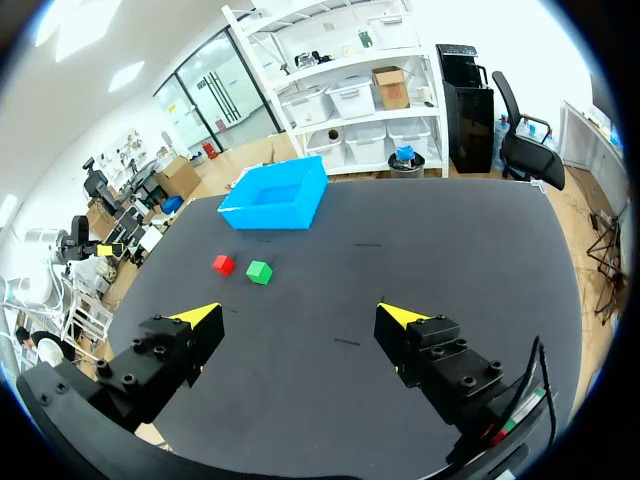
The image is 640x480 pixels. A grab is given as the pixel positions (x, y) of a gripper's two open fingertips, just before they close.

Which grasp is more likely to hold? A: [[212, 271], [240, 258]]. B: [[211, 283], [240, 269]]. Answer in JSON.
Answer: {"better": "A", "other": "slips"}

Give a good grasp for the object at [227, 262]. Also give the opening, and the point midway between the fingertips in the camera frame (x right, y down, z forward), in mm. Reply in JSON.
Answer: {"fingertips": [[218, 278], [232, 256]], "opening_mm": 59, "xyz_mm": [-177, 72, 424]}

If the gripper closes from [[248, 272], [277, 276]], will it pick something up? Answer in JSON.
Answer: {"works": true}

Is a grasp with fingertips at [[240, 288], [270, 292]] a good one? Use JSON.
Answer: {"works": false, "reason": "misses"}

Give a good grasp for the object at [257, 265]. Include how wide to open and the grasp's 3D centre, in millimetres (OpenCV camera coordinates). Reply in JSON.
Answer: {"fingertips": [[251, 292], [269, 259]], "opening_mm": 71, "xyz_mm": [-86, 75, 372]}

